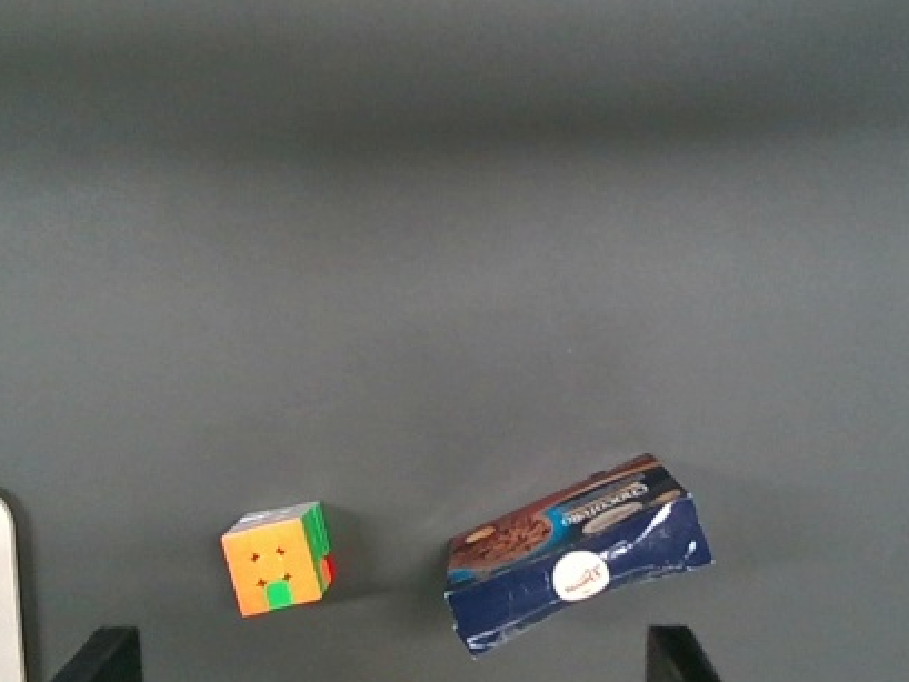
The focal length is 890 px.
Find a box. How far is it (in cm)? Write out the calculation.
Location: (623, 525)
Endpoints: (447, 599), (693, 502)
Size in pixels = √((693 − 447)² + (599 − 502)²) = 264 px
True size ≈ 15.4 cm
Depth = focal length × true size / size in pixels = 890 × 15.4 / 264 = 51.9 cm
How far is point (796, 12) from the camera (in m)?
0.601
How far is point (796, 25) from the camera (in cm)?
60.2
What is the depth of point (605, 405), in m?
0.618
